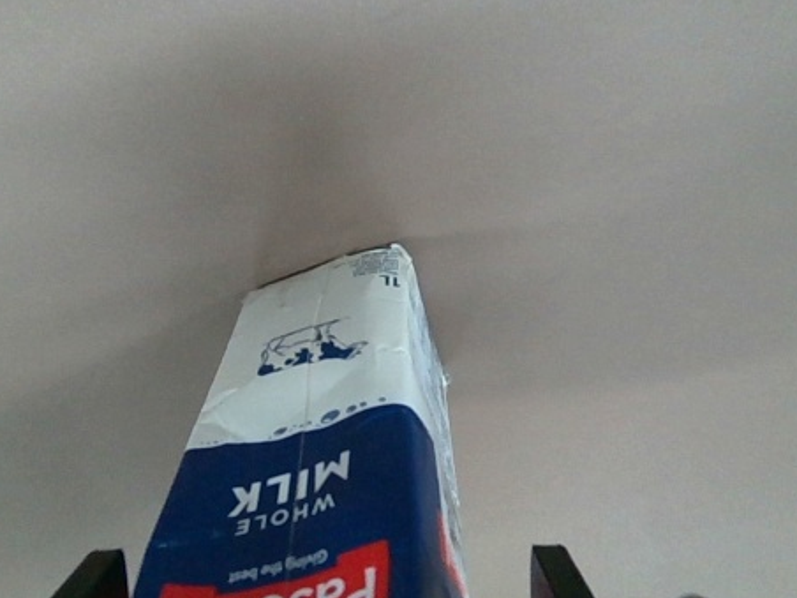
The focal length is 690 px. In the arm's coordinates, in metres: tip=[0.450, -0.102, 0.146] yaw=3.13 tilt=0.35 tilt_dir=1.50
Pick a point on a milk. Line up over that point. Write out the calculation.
Milk: pixel (320, 503)
Spot straight below the gripper: (352, 293)
Offset right in the picture ≈ -0.001 m
Offset up in the picture ≈ 0.019 m, ignoring height (the point only appears below the landing spot because of the viewpoint)
Picture right, in the arm's axes = (cos(yaw), sin(yaw)) = (cos(3.13), sin(3.13)) = (-1.000, 0.012)
Picture up, in the arm's axes = (-sin(yaw), cos(yaw)) = (-0.012, -1.000)
Move = offset right × picture right + offset up × picture up = -0.001 × (-1.000, 0.012) + 0.019 × (-0.012, -1.000) = (0.001, -0.019) m
Goal = tip + move = (0.450, -0.102) + (0.001, -0.019) = (0.451, -0.121) m
Distance to move = √(0.001² + (-0.019)²) = 0.019 m
Lined up before moving (within 0.02 m)? 0.019 < 0.02, so yes
